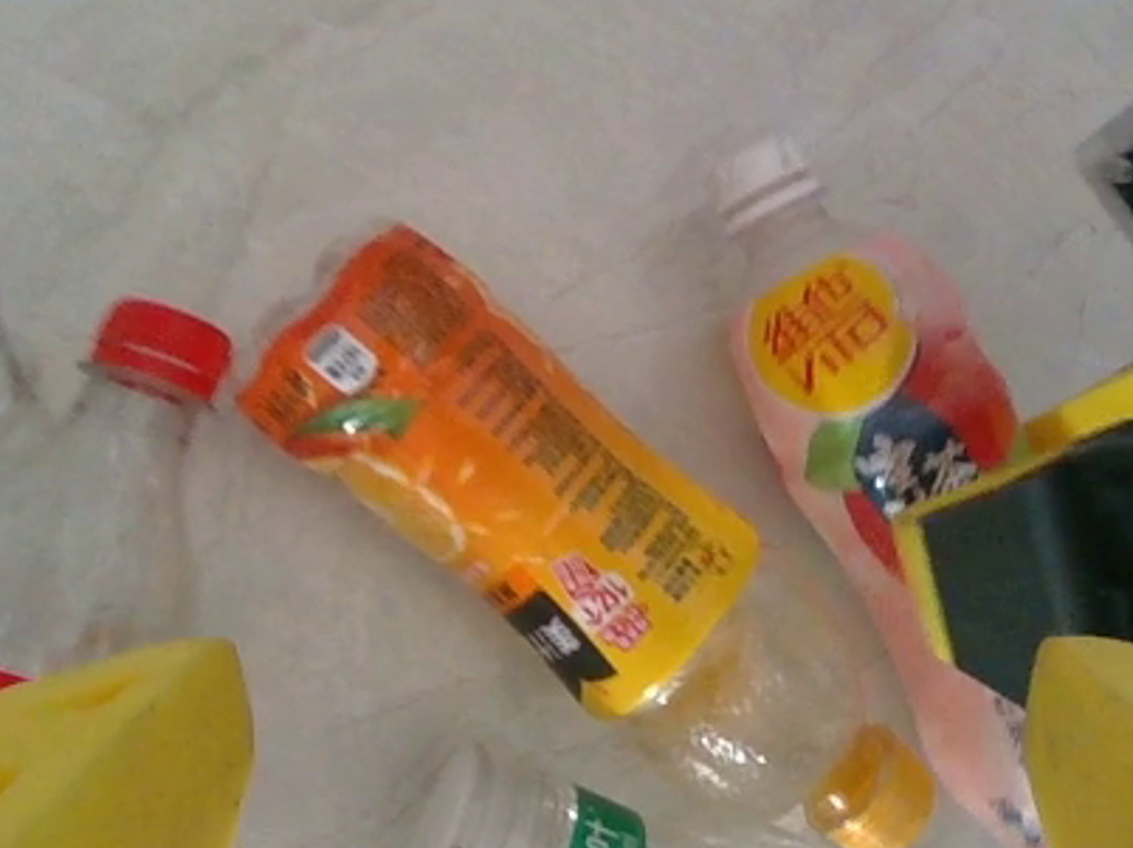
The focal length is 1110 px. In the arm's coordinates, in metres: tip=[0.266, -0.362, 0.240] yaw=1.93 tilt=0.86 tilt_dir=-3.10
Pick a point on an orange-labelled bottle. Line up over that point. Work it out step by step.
Orange-labelled bottle: pixel (505, 474)
Spot straight below the gripper: (347, 691)
Error right in the image ≈ 0.025 m
Error up in the image ≈ 0.047 m
Image right, in the arm's axes = (cos(yaw), sin(yaw)) = (cos(1.93), sin(1.93)) = (-0.352, 0.936)
Image up, in the arm's axes = (-sin(yaw), cos(yaw)) = (-0.936, -0.352)
Move = error right × image right + error up × image up = 0.025 × (-0.352, 0.936) + 0.047 × (-0.936, -0.352) = (-0.053, 0.007) m
Goal = tip + move = (0.266, -0.362) + (-0.053, 0.007) = (0.213, -0.355) m
Length of the move = √((-0.053)² + 0.007²) = 0.053 m
Lined up to begin with (within 0.02 m)? 0.053 ≥ 0.02, so no
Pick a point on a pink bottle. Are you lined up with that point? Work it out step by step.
Pink bottle: pixel (858, 376)
Spot straight below the gripper: (347, 691)
Error right in the image ≈ 0.117 m
Error up in the image ≈ 0.077 m
Image right, in the arm's axes = (cos(yaw), sin(yaw)) = (cos(1.93), sin(1.93)) = (-0.352, 0.936)
Image up, in the arm's axes = (-sin(yaw), cos(yaw)) = (-0.936, -0.352)
Move = error right × image right + error up × image up = 0.117 × (-0.352, 0.936) + 0.077 × (-0.936, -0.352) = (-0.113, 0.082) m
Goal = tip + move = (0.266, -0.362) + (-0.113, 0.082) = (0.153, -0.280) m
Length of the move = √((-0.113)² + 0.082²) = 0.140 m
Lined up (within 0.02 m)? 0.140 ≥ 0.02, so no
